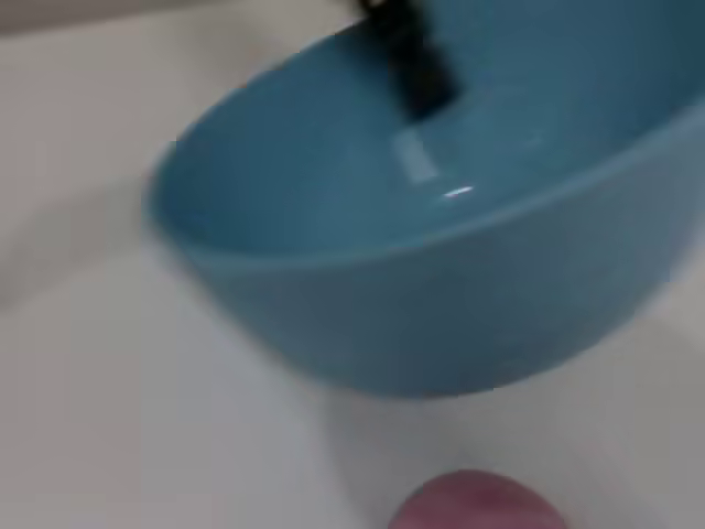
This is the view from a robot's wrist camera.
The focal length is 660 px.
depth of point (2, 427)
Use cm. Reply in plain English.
The distance between the lens and point (2, 427) is 27.1 centimeters.
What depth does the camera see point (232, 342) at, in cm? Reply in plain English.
The camera sees point (232, 342) at a depth of 30.0 centimeters.
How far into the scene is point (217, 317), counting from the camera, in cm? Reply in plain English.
Point (217, 317) lies at roughly 31.2 centimeters from the camera.
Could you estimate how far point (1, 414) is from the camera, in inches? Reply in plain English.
Point (1, 414) has a depth from the camera of 10.8 inches.
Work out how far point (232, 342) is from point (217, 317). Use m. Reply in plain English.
The 3D distance between point (232, 342) and point (217, 317) comes to 0.018 meters.
